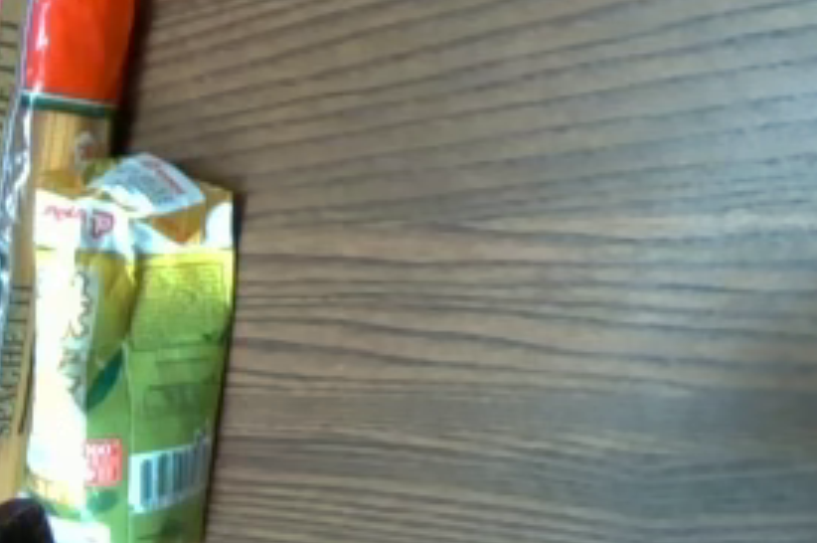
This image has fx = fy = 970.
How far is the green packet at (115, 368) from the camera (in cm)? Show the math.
Physical size ~ 6.0 cm
Edge pixels: (34, 366), (222, 372)
Size in pixels = sqrt((222 - 34)**2 + (372 - 366)**2) = 188 px
Depth = focal length * physical size / size in pixels = 970 * 6.0 / 188 = 31.0 cm
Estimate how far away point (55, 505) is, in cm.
31.0
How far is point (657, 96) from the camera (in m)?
0.30
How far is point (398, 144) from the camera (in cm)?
32.4
